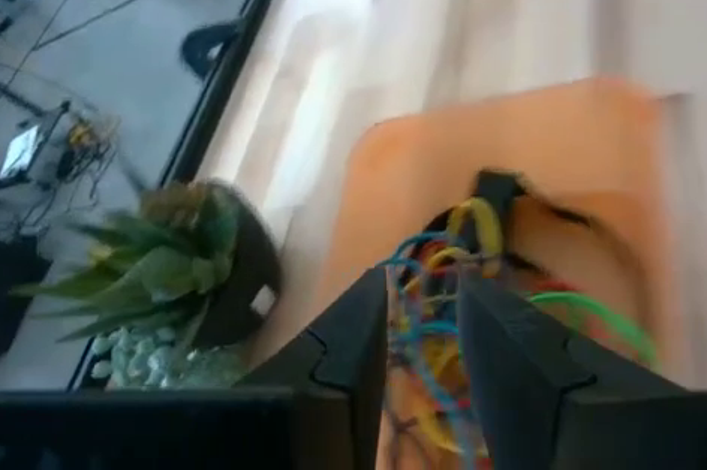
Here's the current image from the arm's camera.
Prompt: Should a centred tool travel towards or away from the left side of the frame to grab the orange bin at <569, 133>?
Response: Away from

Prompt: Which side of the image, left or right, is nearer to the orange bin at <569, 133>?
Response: Right

